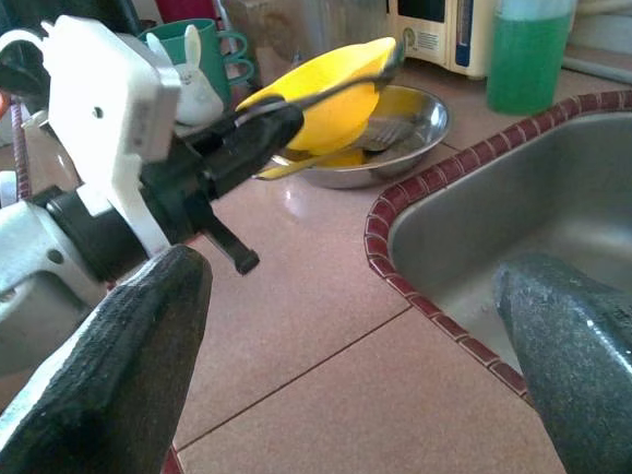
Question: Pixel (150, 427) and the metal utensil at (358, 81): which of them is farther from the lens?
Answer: the metal utensil at (358, 81)

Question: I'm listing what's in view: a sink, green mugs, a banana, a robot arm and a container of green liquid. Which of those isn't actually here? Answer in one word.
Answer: Banana

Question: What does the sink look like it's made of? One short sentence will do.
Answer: The sink seems to be made of stainless steel.

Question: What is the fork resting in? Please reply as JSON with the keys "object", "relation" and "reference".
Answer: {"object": "fork", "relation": "in", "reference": "silver bowl"}

